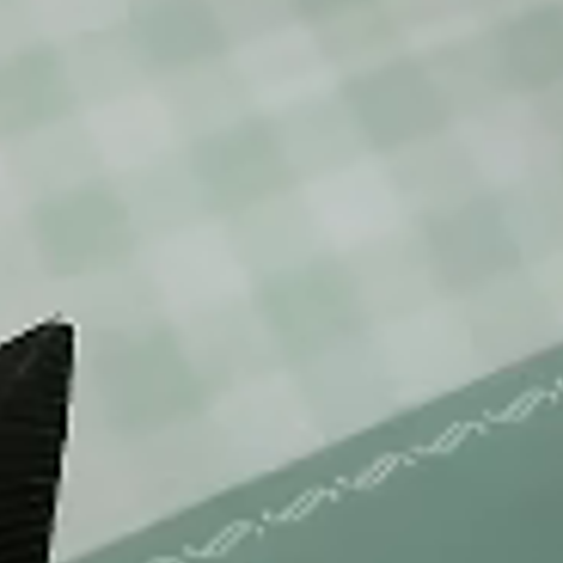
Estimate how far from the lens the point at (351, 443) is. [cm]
62.9 centimeters
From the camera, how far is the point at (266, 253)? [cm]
65.6 centimeters
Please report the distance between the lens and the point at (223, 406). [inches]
25.0 inches
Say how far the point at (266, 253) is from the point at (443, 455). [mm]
118 millimeters
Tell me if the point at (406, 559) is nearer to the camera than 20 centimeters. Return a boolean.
false
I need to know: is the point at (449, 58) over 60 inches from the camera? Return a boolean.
false
